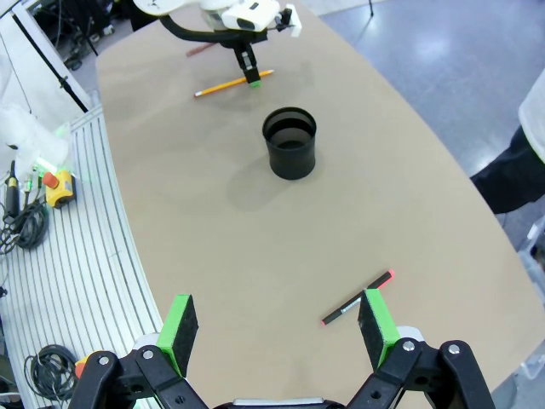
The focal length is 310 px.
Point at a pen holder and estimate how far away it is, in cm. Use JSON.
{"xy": [290, 127], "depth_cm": 51.2}
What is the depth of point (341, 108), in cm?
58.0
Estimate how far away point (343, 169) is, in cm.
53.1
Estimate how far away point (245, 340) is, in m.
0.444
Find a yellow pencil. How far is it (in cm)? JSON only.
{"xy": [237, 83], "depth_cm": 63.0}
